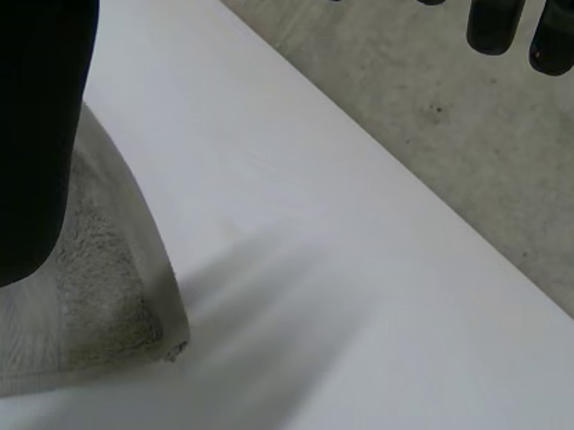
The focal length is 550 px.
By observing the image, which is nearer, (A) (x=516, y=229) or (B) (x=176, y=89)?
(B) (x=176, y=89)

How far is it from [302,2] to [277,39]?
5.6cm

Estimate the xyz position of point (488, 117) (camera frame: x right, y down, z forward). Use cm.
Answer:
(22.7, -11.0, 60.1)

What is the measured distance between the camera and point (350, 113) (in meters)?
0.68

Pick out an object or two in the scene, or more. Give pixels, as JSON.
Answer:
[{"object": "towel", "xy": [86, 285]}]

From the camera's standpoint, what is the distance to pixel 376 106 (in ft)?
2.16

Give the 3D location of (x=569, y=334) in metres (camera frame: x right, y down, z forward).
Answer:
(0.311, 0.132, 0.583)

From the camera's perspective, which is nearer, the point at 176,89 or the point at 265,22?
the point at 176,89

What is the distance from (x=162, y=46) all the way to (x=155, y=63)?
3.9 centimetres

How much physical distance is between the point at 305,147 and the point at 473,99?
0.22 metres

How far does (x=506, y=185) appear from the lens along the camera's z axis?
0.61 meters

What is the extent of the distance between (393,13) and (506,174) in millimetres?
225

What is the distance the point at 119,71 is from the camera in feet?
1.44

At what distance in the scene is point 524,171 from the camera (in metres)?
0.60

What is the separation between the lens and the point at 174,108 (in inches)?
17.38

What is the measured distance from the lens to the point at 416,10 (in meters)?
0.61

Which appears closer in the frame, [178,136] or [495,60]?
[178,136]

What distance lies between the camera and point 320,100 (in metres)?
0.65
